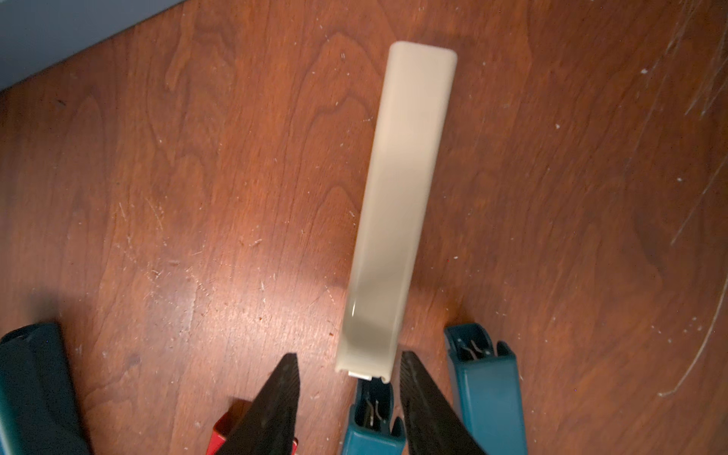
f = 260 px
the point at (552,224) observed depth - 5.7 inches
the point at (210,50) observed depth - 5.5 inches
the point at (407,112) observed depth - 4.0 inches
